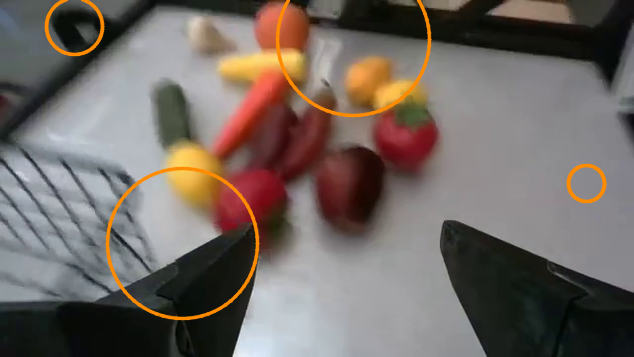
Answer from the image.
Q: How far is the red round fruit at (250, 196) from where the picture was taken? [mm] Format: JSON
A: {"value_mm": 251}
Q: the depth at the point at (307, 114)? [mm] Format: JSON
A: {"value_mm": 348}
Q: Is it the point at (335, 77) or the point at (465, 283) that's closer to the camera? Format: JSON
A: {"value": "point at (465, 283)"}
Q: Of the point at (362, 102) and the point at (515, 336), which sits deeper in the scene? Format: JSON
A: {"value": "point at (362, 102)"}
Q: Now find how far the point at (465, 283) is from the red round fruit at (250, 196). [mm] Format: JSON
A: {"value_mm": 187}
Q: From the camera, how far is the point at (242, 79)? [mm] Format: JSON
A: {"value_mm": 421}
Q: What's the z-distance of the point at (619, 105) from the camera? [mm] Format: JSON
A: {"value_mm": 414}
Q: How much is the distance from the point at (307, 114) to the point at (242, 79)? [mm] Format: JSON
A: {"value_mm": 131}
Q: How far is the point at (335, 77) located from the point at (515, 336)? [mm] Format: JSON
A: {"value_mm": 413}
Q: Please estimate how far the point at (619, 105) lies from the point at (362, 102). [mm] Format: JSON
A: {"value_mm": 340}
